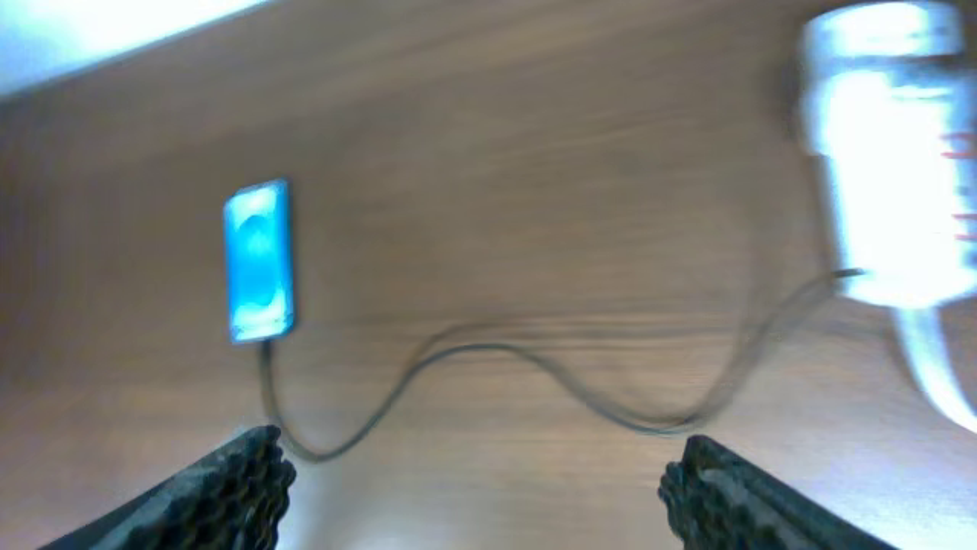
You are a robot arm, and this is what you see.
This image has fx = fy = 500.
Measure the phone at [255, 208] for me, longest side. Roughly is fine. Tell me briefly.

17 cm.

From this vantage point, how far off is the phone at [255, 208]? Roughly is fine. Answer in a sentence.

I'd say 53 cm.

